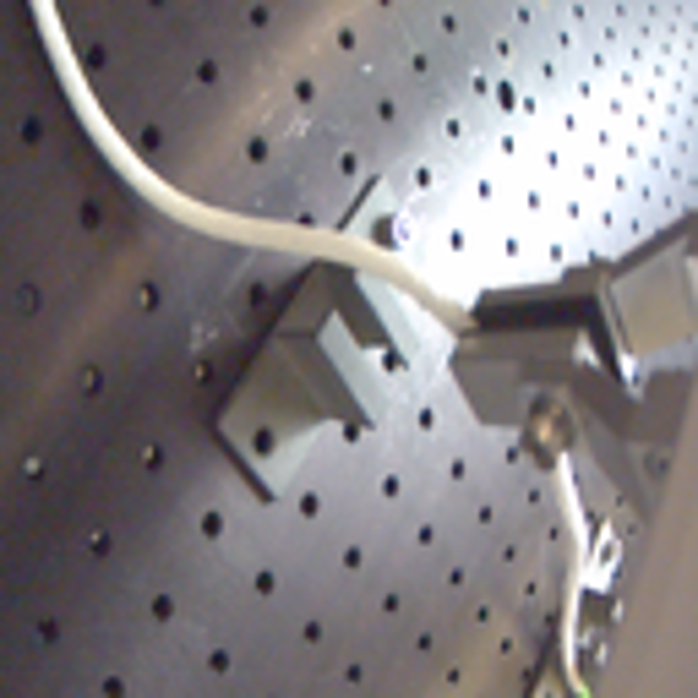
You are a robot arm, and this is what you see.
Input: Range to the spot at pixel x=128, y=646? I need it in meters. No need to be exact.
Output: Roughly 0.16 meters from the viewpoint.
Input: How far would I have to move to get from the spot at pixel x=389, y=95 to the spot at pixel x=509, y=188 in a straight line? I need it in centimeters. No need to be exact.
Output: The distance is about 7 centimeters.
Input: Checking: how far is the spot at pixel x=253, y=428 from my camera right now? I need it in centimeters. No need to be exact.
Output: 18 centimeters from the camera.
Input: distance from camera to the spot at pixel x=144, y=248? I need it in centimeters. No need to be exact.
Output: Roughly 16 centimeters.
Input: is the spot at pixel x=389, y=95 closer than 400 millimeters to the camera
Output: Yes
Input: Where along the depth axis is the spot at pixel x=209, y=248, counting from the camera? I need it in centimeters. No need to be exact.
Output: About 18 centimeters.
